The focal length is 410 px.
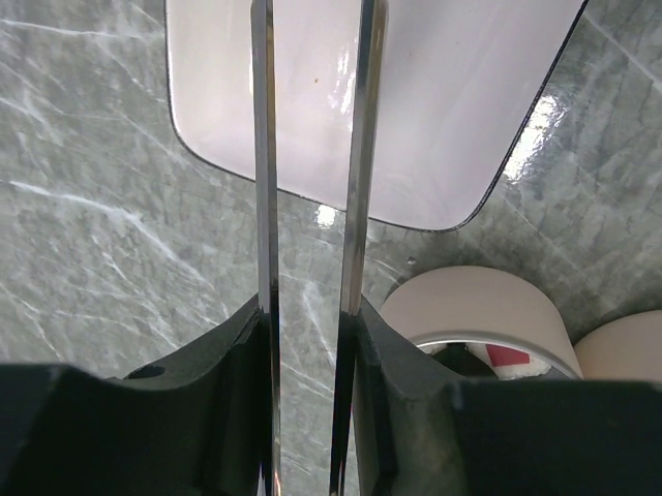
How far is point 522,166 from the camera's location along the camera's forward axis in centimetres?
19.8

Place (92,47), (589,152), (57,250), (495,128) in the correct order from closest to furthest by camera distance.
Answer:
1. (495,128)
2. (589,152)
3. (92,47)
4. (57,250)

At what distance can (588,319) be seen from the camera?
23.9 centimetres

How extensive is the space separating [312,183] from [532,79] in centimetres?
10.2

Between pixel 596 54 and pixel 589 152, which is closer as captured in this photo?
pixel 596 54

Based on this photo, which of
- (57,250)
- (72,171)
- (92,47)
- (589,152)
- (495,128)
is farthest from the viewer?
(57,250)

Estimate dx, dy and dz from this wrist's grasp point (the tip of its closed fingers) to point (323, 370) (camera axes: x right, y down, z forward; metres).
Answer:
(0.001, 0.078, 0.172)

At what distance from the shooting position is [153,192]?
26.2 centimetres

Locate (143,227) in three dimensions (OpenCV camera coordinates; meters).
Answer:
(-0.130, -0.016, 0.281)

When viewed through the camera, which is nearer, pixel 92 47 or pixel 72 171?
pixel 92 47

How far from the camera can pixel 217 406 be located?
75 millimetres

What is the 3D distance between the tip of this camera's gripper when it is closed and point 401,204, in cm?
7.3

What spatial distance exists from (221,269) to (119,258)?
0.281ft

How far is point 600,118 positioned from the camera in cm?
17.9

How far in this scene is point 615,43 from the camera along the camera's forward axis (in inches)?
6.40

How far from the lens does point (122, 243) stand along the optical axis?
0.965 feet

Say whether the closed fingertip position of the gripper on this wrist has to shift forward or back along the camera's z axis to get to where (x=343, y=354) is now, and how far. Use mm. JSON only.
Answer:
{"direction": "back", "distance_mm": 31}

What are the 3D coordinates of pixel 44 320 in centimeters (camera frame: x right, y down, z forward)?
(-26.9, 6.6, 37.8)

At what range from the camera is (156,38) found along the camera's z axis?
20.5 cm

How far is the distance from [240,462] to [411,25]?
169 millimetres

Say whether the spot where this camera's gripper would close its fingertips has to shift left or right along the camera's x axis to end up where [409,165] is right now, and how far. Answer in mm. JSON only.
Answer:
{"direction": "right", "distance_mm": 44}

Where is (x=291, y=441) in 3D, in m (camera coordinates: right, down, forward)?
(-0.038, 0.188, 0.396)

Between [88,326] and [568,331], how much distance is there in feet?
1.263

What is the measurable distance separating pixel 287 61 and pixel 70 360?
384 mm

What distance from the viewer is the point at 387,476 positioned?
71 mm

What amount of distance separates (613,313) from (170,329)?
0.318 meters

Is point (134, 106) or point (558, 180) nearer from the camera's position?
point (558, 180)
